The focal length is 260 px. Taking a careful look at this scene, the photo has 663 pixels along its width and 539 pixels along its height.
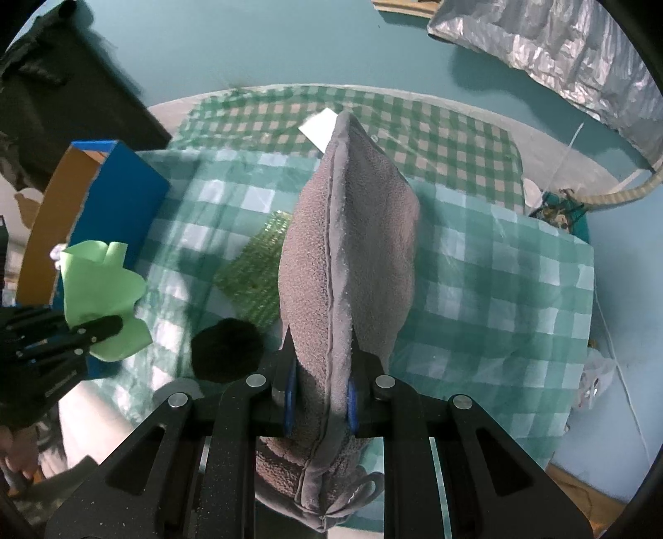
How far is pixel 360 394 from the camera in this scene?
0.074 meters

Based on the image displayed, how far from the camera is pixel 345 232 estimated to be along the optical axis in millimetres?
103

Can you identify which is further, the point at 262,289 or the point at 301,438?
the point at 262,289

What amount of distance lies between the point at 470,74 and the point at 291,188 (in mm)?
668

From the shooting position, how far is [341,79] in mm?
636

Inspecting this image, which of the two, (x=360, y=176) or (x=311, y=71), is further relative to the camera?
(x=311, y=71)

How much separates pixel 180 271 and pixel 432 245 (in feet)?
0.901

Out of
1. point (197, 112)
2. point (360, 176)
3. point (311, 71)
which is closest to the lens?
point (360, 176)

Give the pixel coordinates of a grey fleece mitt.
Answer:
(352, 257)

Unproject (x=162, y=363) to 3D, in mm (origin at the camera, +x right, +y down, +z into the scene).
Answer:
(-184, 110, 241)

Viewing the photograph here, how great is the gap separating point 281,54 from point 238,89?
9.58 inches

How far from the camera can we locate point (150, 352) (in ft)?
0.806

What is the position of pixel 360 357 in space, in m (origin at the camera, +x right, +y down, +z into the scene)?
(0.015, 0.034, 0.092)

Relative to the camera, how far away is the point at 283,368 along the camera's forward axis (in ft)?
0.281

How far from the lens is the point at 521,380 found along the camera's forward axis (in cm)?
18.6

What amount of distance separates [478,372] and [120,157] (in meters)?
0.438

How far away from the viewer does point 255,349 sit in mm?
208

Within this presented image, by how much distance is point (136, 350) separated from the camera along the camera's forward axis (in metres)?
0.169
